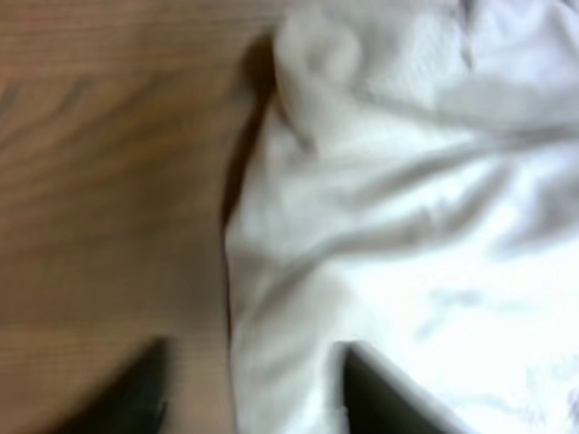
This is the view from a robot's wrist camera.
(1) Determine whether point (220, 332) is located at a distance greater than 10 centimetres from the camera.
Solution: Yes
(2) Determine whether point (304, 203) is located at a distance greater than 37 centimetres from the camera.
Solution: No
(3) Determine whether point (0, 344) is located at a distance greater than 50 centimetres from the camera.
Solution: No
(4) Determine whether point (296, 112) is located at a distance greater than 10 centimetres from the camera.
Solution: Yes
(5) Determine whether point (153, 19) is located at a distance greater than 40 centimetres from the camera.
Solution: No
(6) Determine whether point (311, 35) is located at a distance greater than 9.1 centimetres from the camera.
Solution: Yes
